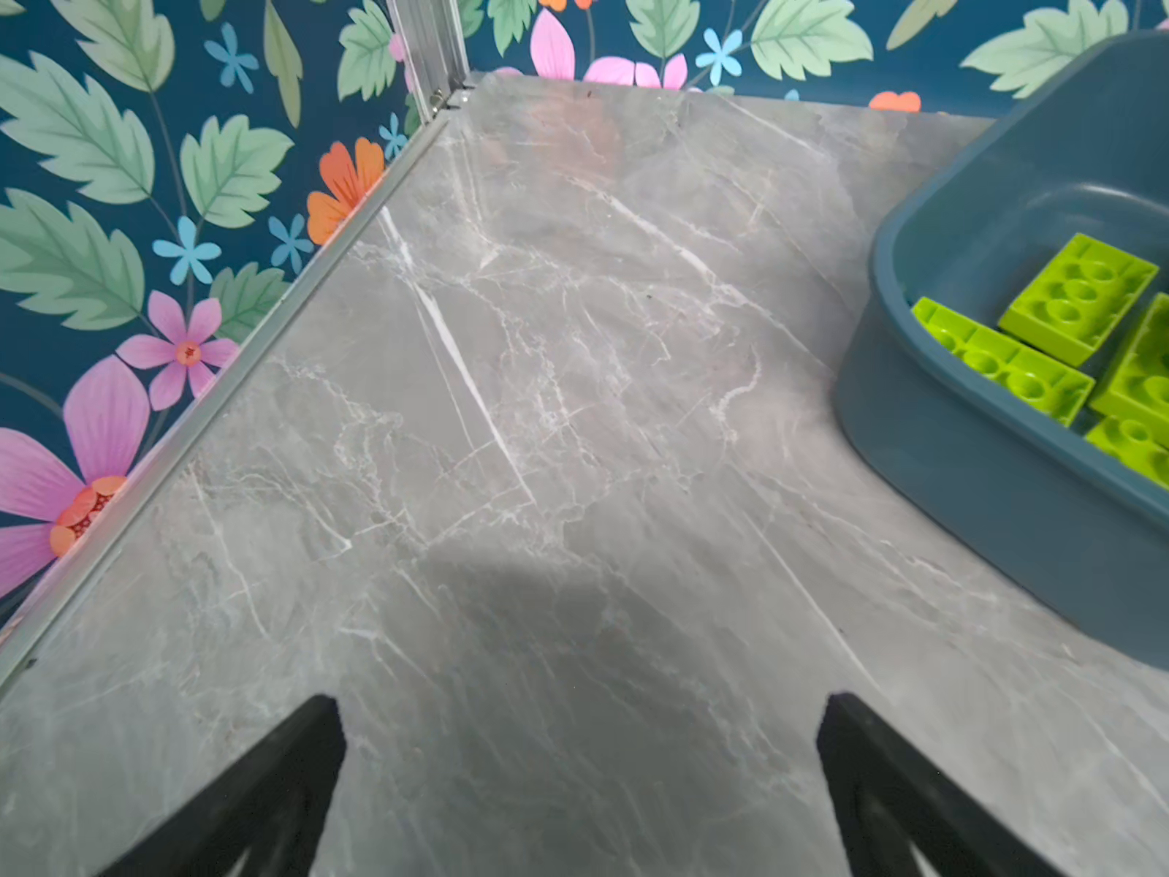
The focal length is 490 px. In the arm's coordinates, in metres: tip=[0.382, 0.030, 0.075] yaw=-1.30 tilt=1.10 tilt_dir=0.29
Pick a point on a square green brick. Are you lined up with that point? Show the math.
Square green brick: pixel (1147, 391)
Going straight down, the gripper lands at: (594, 761)
Gap right in the picture ≈ 0.205 m
Gap up in the picture ≈ 0.102 m
Picture right, in the arm's axes = (cos(yaw), sin(yaw)) = (cos(-1.30), sin(-1.30)) = (0.267, -0.964)
Picture up, in the arm's axes = (-sin(yaw), cos(yaw)) = (0.964, 0.267)
Move = gap right × picture right + gap up × picture up = 0.205 × (0.267, -0.964) + 0.102 × (0.964, 0.267) = (0.153, -0.170) m
Goal = tip + move = (0.382, 0.030) + (0.153, -0.170) = (0.535, -0.140) m
Distance to move = √(0.153² + (-0.170)²) = 0.229 m
Lined up (within 0.02 m)? 0.229 ≥ 0.02, so no
